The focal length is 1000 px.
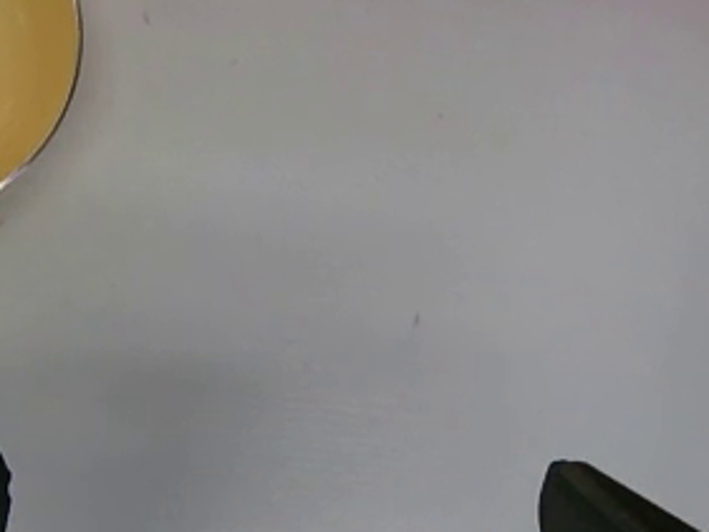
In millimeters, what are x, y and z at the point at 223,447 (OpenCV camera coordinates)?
(-44, 61, 328)

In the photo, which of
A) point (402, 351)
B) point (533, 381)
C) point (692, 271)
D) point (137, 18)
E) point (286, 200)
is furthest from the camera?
point (692, 271)

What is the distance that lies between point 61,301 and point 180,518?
0.083 m

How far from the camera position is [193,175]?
319mm

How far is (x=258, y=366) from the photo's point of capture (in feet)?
1.090

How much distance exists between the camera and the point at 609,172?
391 millimetres

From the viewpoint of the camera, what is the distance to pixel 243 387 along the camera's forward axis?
33.0cm

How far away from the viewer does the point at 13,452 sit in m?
0.298

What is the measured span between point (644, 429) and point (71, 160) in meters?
0.251

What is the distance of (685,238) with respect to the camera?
1.345 ft

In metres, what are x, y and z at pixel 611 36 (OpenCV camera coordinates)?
(0.097, -0.086, 0.387)

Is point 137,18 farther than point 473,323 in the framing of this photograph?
No

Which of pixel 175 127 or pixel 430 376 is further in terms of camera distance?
pixel 430 376

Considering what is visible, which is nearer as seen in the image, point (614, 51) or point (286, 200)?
point (286, 200)

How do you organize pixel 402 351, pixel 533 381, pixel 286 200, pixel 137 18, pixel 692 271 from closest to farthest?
pixel 137 18, pixel 286 200, pixel 402 351, pixel 533 381, pixel 692 271

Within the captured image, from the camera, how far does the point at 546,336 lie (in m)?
0.383

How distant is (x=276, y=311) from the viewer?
13.15 inches

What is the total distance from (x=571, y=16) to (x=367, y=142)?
96 mm

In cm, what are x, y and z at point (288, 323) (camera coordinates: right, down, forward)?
(-2.2, 2.0, 33.6)

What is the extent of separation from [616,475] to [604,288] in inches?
3.05

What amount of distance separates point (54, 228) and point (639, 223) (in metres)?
0.226

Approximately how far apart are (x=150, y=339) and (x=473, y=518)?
14.5 centimetres

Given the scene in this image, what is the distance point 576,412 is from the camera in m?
0.392
